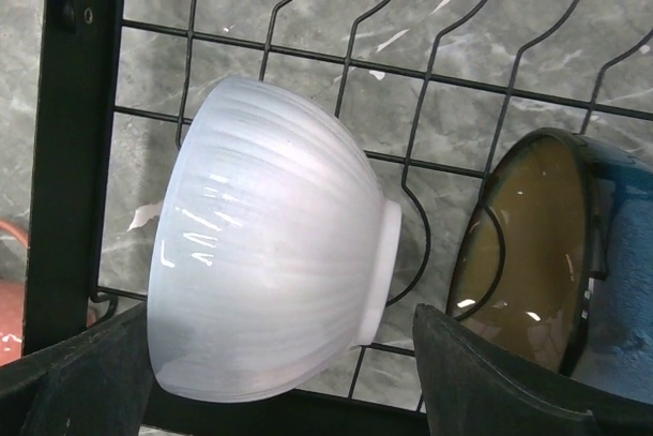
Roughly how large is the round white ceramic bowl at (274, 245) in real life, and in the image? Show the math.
Actual size ≈ 9.5 cm
Edges: (237, 401), (311, 103)
Size in pixels = √((311 - 237)² + (401 - 103)²) = 307 px
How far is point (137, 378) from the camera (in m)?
0.127
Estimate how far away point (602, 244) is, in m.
0.114
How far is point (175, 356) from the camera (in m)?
0.130
